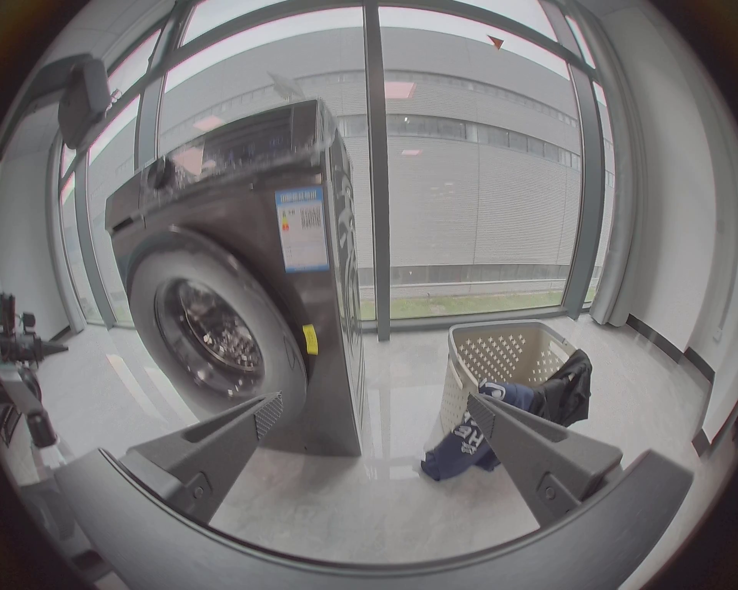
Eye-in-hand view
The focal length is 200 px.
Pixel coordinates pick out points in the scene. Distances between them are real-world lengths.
Euclidean pixel (475, 171)–pixel (266, 237): 112.0 cm
pixel (394, 460) observed depth: 51.2 cm
pixel (404, 140) distance from lens: 84.3 cm
distance camera to pixel (554, 301): 122.1 cm
distance from camera to pixel (333, 353): 34.1 cm
